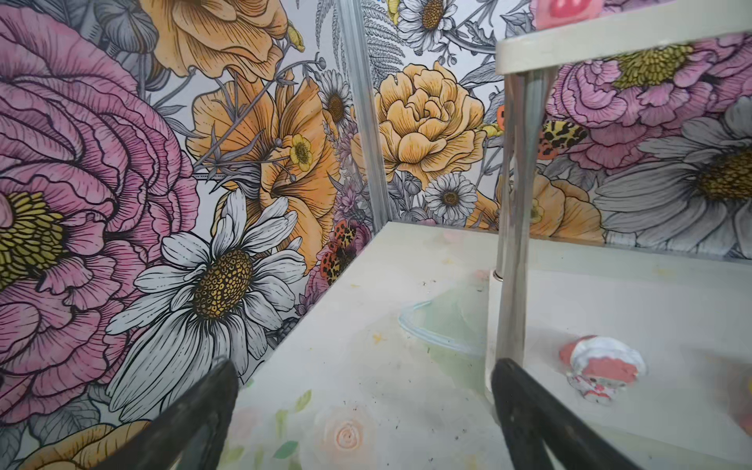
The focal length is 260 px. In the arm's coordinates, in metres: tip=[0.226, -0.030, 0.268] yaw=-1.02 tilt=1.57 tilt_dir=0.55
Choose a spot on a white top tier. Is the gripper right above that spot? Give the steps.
White top tier: at (677, 22)
Spot straight below the gripper: below the picture
Error right in the picture ≈ 0.145 m
Error up in the picture ≈ 0.067 m
Picture right, in the arm's axes = (cos(yaw), sin(yaw)) = (cos(-1.02), sin(-1.02)) = (0.523, -0.852)
Picture up, in the arm's axes = (-sin(yaw), cos(yaw)) = (0.852, 0.523)
Move = error right × picture right + error up × picture up = 0.145 × (0.523, -0.852) + 0.067 × (0.852, 0.523) = (0.133, -0.088) m
Goal = tip + move = (0.226, -0.030) + (0.133, -0.088) = (0.359, -0.118) m
Distance to move = √(0.133² + (-0.088)²) = 0.159 m
Lined up (within 0.02 m)? 0.159 ≥ 0.02, so no
